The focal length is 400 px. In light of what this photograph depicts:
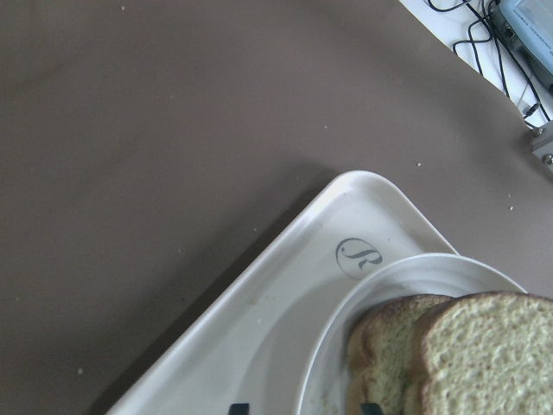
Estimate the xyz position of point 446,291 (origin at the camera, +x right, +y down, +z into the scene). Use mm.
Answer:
(96, 46, 227)

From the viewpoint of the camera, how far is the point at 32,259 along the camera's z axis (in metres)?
0.171

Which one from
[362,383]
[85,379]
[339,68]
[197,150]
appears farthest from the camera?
[339,68]

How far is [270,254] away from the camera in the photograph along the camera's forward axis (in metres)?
0.207

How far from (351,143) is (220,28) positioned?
0.112m

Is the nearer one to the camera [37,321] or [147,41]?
[37,321]

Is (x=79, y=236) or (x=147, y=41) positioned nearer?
(x=79, y=236)

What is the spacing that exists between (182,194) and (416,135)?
18.1 cm

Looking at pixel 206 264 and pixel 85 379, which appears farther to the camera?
pixel 206 264

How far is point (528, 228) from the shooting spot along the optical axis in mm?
310

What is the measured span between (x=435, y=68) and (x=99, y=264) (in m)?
0.298

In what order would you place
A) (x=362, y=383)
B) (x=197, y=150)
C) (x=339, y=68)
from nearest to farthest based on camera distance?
(x=362, y=383)
(x=197, y=150)
(x=339, y=68)

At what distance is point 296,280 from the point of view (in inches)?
8.41

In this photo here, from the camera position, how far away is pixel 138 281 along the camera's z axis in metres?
0.184

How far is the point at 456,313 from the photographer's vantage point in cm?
18.2

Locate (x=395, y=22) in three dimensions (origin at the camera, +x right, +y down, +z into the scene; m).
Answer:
(0.099, -0.156, 0.335)

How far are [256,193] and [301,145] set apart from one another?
48 millimetres

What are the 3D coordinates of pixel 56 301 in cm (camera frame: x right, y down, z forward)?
(-9.3, 3.8, 16.9)

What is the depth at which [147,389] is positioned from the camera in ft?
0.536

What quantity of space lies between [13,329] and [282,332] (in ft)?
0.380

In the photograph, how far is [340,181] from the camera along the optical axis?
0.237 m

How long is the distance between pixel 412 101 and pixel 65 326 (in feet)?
0.893

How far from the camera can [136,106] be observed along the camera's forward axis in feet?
0.704
